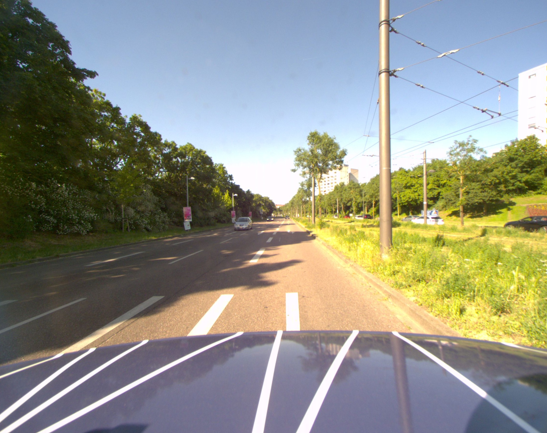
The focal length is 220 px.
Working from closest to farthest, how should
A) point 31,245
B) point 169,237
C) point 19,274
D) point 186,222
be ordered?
point 19,274, point 31,245, point 169,237, point 186,222

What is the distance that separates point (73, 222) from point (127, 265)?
31.1 feet

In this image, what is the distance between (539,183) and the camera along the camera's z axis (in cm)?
3369

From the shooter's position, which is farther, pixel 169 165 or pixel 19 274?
pixel 169 165

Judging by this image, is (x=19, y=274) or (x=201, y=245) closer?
(x=19, y=274)

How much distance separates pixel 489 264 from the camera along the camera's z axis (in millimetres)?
5176

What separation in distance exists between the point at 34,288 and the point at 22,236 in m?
9.10

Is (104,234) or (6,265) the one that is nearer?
(6,265)

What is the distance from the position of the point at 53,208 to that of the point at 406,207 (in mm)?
61745

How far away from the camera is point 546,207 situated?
29.8 m

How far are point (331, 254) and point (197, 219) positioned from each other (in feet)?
90.5

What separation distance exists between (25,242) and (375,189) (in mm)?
39338

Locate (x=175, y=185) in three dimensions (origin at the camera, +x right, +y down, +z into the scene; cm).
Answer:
(-1425, -459, 3340)

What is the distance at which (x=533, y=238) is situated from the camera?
11642 mm

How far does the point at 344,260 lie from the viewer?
7439 mm

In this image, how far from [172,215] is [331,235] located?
21907 millimetres

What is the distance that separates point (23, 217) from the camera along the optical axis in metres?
13.2

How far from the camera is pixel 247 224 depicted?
2705 centimetres

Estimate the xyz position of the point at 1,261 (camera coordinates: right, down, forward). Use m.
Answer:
(-10.67, 1.79, 9.15)

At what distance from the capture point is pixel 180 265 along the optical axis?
824 centimetres

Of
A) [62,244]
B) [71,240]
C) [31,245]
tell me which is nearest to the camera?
[31,245]

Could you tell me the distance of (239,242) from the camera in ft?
49.8

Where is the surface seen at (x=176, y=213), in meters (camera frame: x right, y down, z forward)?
(-12.18, -0.39, 28.84)
